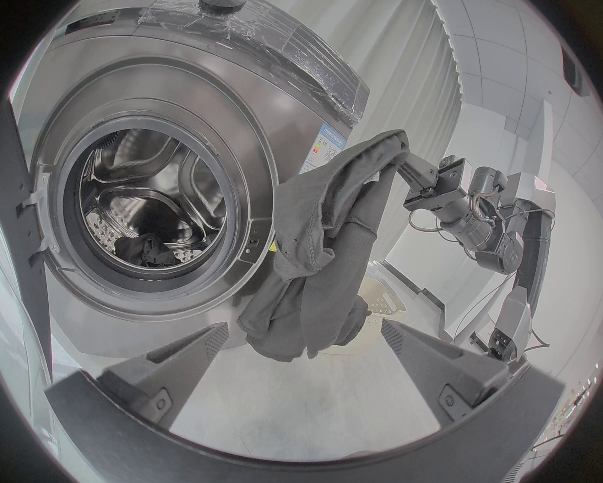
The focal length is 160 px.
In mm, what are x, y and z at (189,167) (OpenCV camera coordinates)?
(-316, -209, 382)

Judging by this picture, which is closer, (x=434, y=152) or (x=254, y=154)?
(x=254, y=154)

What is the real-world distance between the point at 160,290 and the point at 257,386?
0.442 meters

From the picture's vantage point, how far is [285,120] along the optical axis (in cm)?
20.1

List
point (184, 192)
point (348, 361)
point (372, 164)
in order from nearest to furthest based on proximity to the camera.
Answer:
point (372, 164)
point (184, 192)
point (348, 361)

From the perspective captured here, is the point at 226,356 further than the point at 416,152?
No

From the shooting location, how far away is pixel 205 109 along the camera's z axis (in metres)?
0.151

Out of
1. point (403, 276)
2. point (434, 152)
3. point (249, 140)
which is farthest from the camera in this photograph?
point (403, 276)

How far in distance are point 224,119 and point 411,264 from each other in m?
2.555

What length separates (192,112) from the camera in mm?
146

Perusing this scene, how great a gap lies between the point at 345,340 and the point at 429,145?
188.0 centimetres

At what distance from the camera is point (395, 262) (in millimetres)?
2229

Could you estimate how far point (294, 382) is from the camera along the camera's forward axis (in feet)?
1.585

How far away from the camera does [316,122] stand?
8.86 inches

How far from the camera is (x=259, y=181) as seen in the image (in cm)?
24.5

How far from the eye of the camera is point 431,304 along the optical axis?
1.787 m

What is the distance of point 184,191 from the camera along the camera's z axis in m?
0.416

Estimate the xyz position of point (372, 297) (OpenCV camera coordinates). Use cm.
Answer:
(37.2, 29.6, 79.2)

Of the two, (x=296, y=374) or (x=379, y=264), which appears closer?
(x=296, y=374)

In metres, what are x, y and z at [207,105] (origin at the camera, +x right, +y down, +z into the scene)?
(-0.117, -0.169, 0.148)

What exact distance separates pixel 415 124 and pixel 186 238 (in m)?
1.666

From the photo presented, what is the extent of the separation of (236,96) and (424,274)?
2574 millimetres

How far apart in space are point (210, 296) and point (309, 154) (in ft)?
1.133
